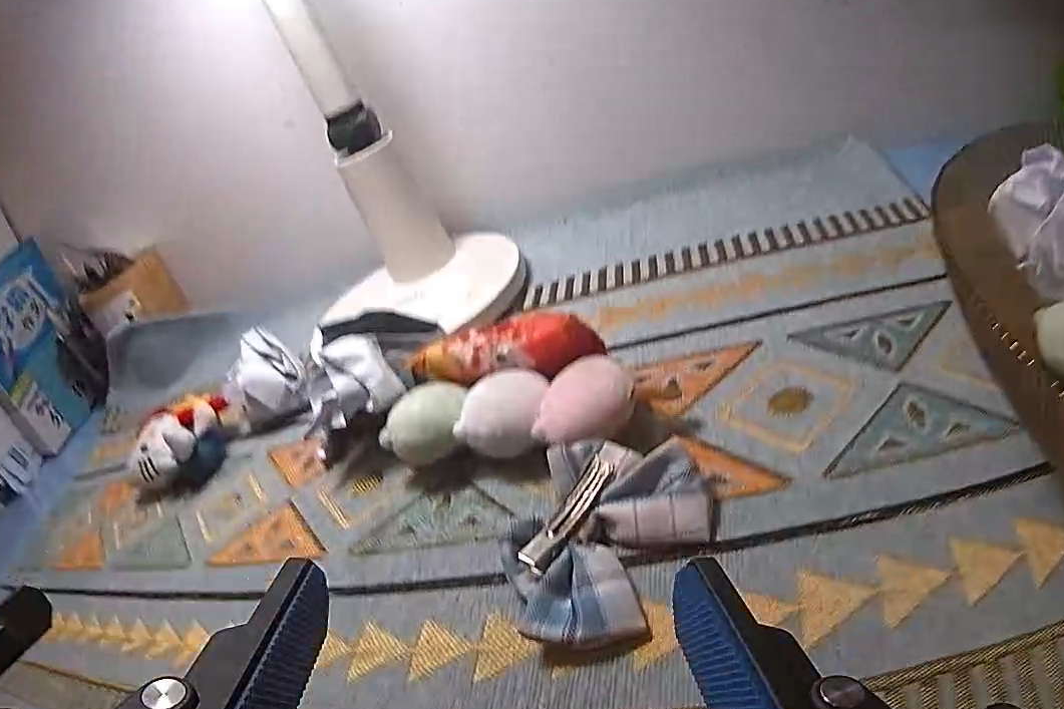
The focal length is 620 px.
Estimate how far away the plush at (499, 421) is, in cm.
26.5
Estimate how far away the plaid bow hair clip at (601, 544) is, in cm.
22.2
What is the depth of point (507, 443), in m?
0.25
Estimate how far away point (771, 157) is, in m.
0.39
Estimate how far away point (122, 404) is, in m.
0.52
